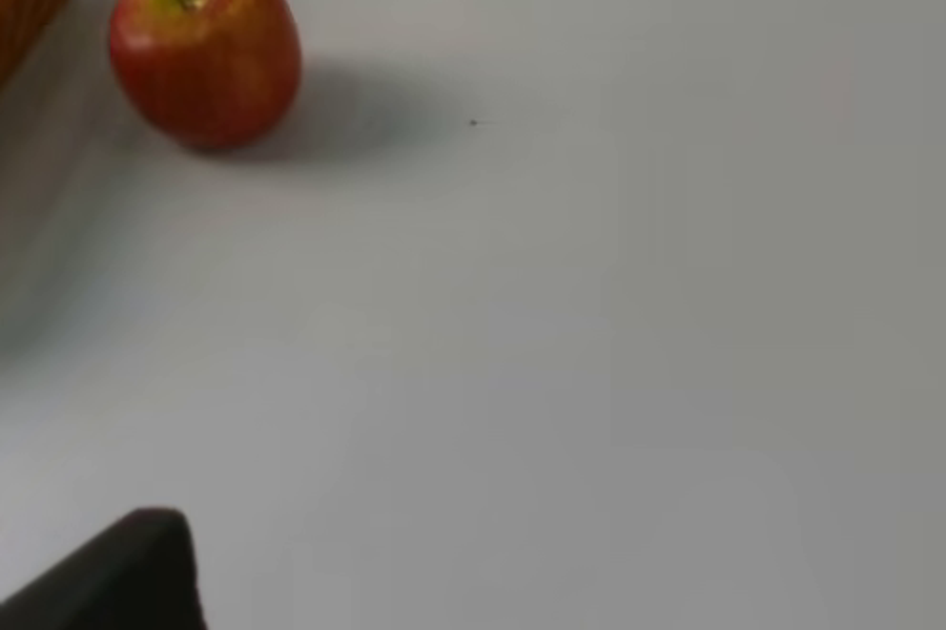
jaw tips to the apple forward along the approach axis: 15 inches
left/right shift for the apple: left by 6 inches
